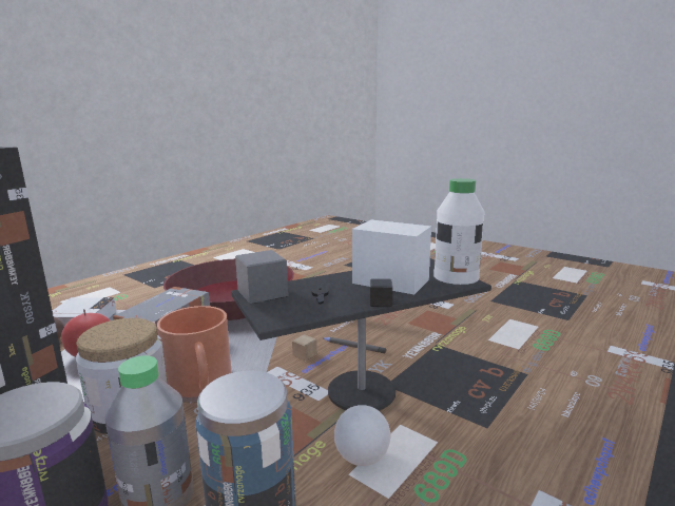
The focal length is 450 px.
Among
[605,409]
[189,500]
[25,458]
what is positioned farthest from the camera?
[605,409]

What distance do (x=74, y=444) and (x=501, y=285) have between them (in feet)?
2.604

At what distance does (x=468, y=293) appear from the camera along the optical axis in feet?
1.716

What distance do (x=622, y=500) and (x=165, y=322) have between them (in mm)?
535

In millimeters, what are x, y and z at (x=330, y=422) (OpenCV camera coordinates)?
(-8, 194, 520)

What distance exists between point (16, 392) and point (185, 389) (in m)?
0.209

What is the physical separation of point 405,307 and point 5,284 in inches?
17.48

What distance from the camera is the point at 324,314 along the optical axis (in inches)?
18.15

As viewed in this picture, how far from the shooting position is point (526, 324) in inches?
29.73

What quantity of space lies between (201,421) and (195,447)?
16.6cm

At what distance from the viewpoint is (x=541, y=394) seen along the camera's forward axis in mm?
566

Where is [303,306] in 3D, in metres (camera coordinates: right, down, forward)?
(-0.036, 0.057, 0.482)

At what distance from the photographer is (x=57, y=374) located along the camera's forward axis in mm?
575

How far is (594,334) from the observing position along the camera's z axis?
0.716 metres

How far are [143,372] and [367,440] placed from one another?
21.1 centimetres

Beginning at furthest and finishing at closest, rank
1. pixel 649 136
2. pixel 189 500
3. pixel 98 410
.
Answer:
pixel 649 136, pixel 98 410, pixel 189 500

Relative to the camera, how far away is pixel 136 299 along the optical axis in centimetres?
87.6

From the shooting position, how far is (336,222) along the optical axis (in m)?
1.482

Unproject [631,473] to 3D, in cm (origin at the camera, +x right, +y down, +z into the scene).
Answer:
(28.5, 21.5, 44.0)

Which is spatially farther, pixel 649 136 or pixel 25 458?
pixel 649 136

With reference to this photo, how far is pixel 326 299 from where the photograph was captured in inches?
19.60

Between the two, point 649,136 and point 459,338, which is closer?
point 459,338

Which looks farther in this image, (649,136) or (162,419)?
(649,136)
